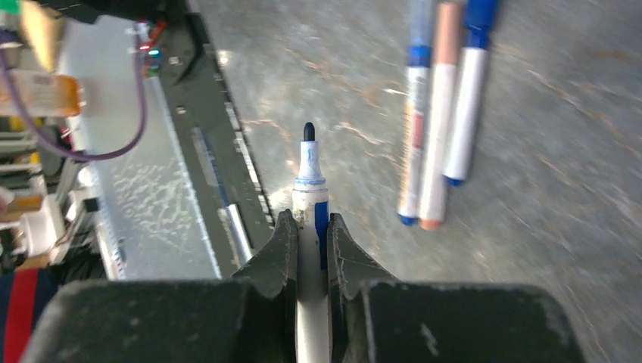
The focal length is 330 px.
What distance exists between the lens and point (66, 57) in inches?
26.94

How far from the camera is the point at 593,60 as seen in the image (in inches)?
5.50

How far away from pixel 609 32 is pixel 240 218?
0.984 feet

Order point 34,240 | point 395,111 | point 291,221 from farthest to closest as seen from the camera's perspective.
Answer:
point 34,240
point 395,111
point 291,221

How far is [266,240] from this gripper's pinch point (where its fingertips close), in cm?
17.2

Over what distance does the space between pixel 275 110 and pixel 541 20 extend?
0.623 ft

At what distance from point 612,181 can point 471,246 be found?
2.78 inches

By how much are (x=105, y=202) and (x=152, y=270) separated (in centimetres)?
21.3

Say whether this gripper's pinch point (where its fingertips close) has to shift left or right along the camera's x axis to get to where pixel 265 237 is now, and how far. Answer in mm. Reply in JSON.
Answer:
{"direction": "left", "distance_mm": 50}

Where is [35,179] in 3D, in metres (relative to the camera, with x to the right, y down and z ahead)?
(-2.716, -0.029, 3.108)

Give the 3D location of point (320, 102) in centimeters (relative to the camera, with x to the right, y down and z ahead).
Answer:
(0.1, -6.0, 24.3)

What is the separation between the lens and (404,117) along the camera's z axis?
0.659 feet

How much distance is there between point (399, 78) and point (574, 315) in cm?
15.4

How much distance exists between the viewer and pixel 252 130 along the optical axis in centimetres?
30.2

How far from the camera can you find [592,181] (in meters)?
0.14

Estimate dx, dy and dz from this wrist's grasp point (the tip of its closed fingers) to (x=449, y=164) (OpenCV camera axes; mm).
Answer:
(73, -27, 29)

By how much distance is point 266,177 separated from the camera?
0.976 ft

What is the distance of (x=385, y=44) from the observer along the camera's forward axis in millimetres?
203

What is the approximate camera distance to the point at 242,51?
11.70 inches

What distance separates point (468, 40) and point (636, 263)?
0.411 ft

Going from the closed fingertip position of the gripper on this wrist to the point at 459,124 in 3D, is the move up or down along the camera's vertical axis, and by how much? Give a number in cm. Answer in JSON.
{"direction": "up", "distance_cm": 4.7}

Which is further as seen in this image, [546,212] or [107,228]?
[107,228]

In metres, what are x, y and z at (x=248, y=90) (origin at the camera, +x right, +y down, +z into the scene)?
(-0.065, -0.085, 0.299)

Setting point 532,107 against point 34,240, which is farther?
point 34,240

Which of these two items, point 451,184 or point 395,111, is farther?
point 395,111

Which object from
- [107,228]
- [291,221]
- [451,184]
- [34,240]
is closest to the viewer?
[291,221]

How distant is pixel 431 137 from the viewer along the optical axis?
18.3 cm
